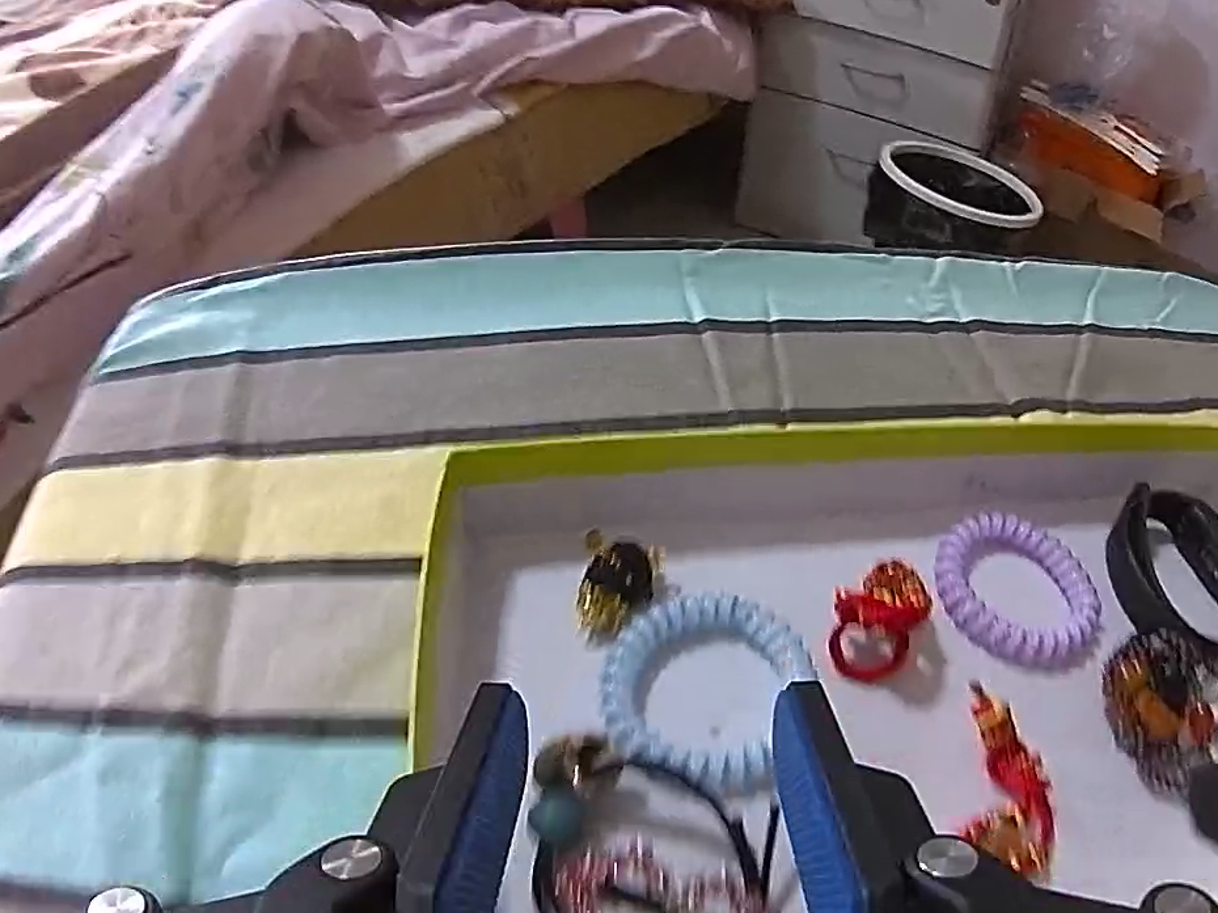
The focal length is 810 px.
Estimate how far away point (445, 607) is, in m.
0.190
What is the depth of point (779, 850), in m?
0.170
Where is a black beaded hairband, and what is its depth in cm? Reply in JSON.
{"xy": [651, 904], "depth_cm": 15.8}
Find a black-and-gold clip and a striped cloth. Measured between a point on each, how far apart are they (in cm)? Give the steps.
Black-and-gold clip: pixel (618, 578), depth ≈ 20.9 cm
Striped cloth: pixel (665, 339), depth ≈ 29.8 cm
Difference in the image plane ≈ 8.1 cm
Depth difference = 29.8 − 20.9 = 8.9 cm
Distance = √(difference in the image plane² + depth difference²) = √(8.1² + 8.9²) = 12.0 cm
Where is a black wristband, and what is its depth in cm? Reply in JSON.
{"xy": [1183, 582], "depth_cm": 23.2}
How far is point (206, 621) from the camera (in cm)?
19.9
